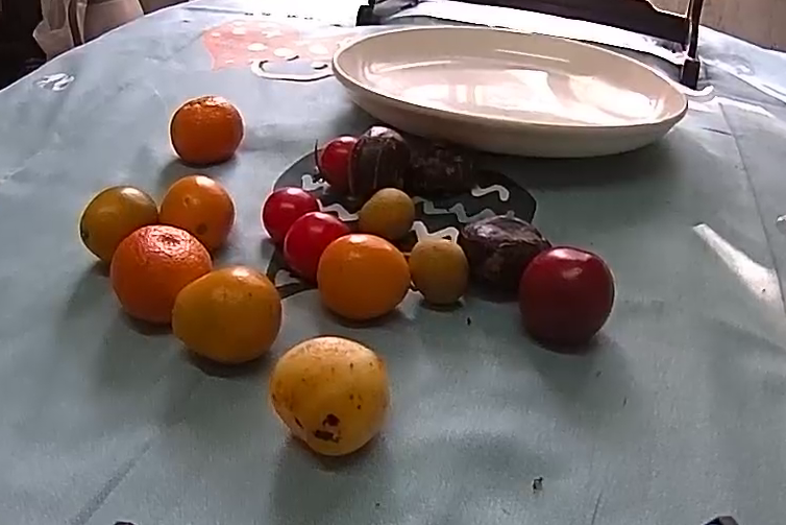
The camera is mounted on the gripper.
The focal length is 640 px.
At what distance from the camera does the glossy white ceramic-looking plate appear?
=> 18 inches.
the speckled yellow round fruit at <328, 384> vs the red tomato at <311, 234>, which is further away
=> The red tomato.
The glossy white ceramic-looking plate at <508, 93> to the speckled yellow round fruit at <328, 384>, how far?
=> The distance is about 14 inches.
